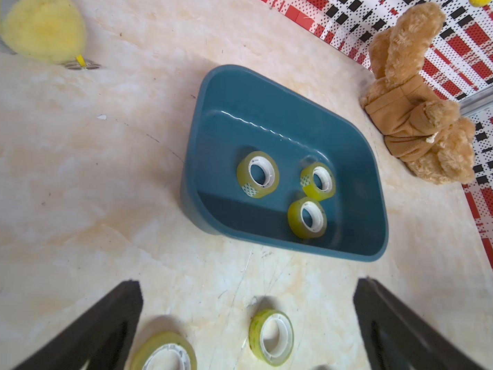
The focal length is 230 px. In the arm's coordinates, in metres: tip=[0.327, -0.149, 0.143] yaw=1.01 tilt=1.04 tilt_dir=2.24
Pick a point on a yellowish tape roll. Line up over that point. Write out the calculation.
Yellowish tape roll: pixel (166, 341)
Spot straight below the gripper: (169, 290)
Error right in the picture: about 0.000 m
Error up in the picture: about -0.032 m
Picture right, in the arm's axes = (cos(yaw), sin(yaw)) = (cos(1.01), sin(1.01)) = (0.532, 0.847)
Picture up, in the arm's axes = (-sin(yaw), cos(yaw)) = (-0.847, 0.532)
Move = error right * picture right + error up * picture up = 0.000 * (0.532, 0.847) + (-0.032) * (-0.847, 0.532) = (0.027, -0.017) m
Goal = tip + move = (0.327, -0.149) + (0.027, -0.017) = (0.354, -0.166) m
Length of the move = sqrt(0.027^2 + (-0.017)^2) = 0.032 m
Already lined up (within 0.02 m)? 0.032 >= 0.02, so no
